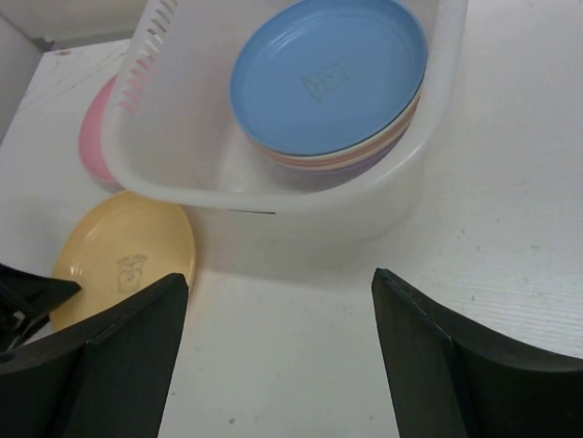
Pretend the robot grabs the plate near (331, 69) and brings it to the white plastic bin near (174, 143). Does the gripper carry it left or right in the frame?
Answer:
Left.
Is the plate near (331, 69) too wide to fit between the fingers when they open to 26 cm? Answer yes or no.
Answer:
No.
